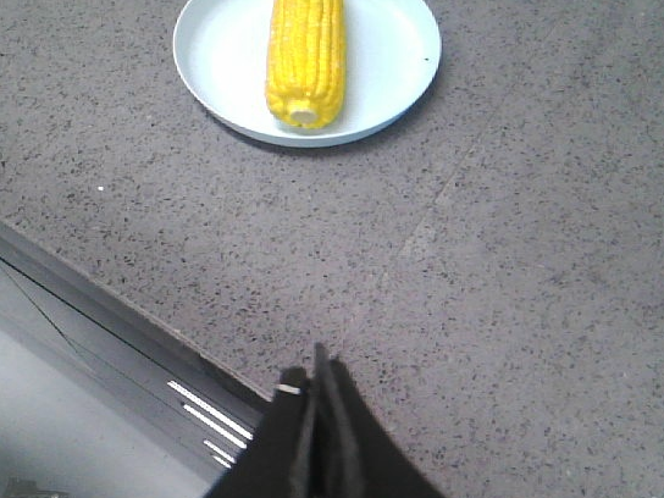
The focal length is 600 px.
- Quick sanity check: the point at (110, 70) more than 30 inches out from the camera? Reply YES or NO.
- NO.
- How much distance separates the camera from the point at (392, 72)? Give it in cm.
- 42.7 centimeters or so.
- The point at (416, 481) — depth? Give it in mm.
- It's roughly 75 millimeters from the lens.
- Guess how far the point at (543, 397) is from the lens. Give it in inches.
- Depth: 12.5 inches.
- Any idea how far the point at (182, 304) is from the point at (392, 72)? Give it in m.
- About 0.222 meters.
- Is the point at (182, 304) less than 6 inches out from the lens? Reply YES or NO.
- NO.
